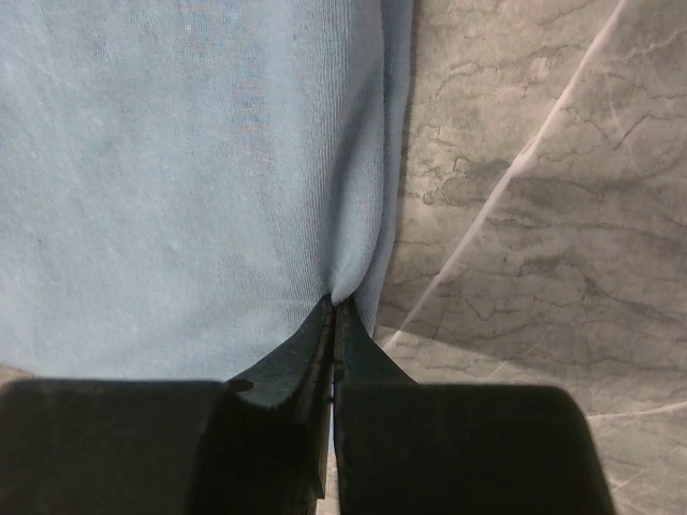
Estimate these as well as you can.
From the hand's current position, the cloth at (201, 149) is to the left.
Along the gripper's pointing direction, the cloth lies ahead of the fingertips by 3.1 centimetres.
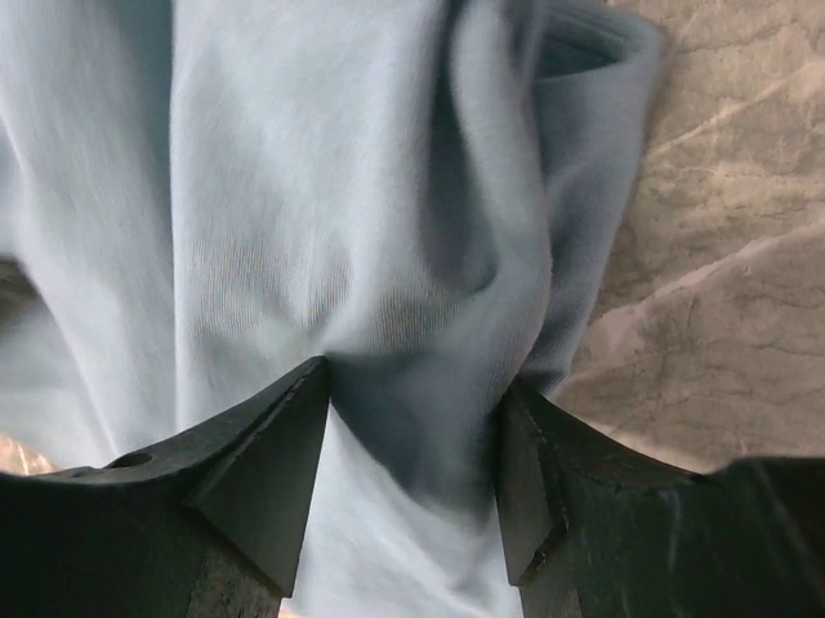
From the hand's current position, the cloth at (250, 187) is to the left.
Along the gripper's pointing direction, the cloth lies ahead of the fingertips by 3.5 centimetres.
